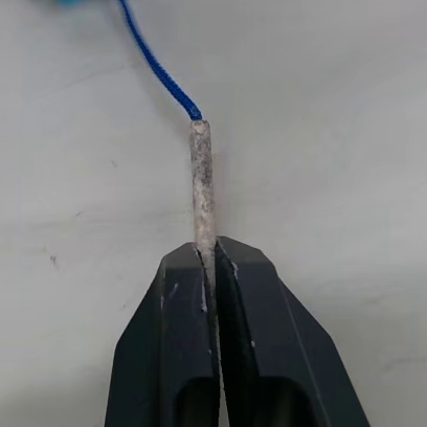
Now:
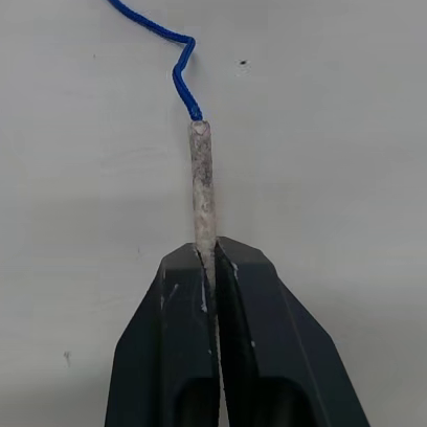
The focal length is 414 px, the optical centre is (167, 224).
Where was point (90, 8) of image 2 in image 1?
out of view
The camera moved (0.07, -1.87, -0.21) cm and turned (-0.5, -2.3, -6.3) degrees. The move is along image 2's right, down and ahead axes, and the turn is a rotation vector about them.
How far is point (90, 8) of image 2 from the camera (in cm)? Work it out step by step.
In image 1: out of view, so can't triangulate
Depth by eye ~ 13.3 cm
